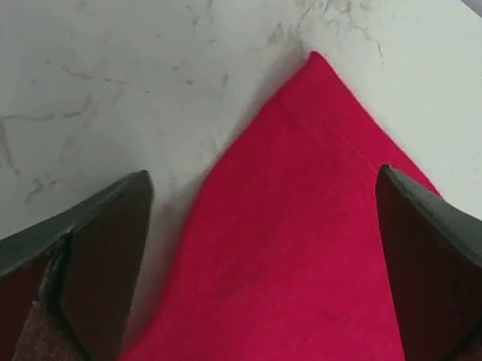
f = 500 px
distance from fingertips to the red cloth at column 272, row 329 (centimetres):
6.6
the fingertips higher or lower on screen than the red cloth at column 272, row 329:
higher
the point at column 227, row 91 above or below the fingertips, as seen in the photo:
above
